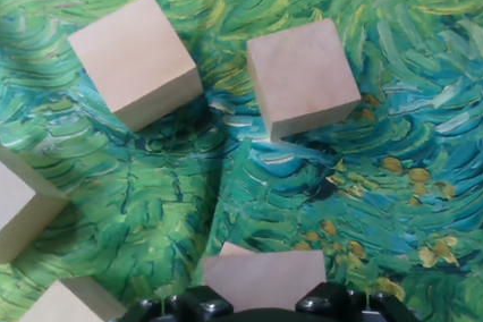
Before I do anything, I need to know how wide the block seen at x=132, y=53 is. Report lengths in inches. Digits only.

2.3

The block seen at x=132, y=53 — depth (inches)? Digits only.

12.7

